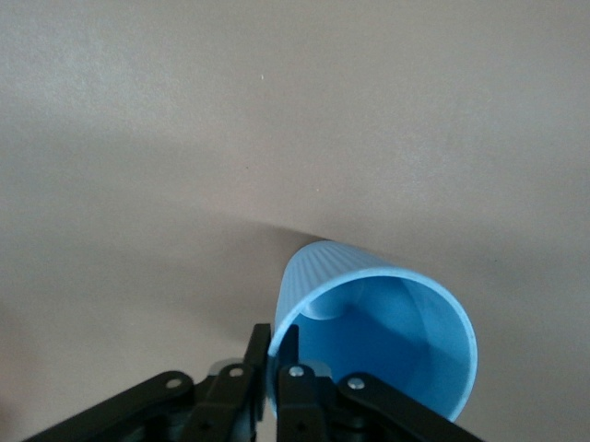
> I want to know how far the surface at x=315, y=145 is from the surface at x=368, y=377. Use inches. Digits only.
5.5
> distance from camera to the surface at x=152, y=338? Use inches. Digits only.
9.1
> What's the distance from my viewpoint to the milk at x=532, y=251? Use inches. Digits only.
Not found.
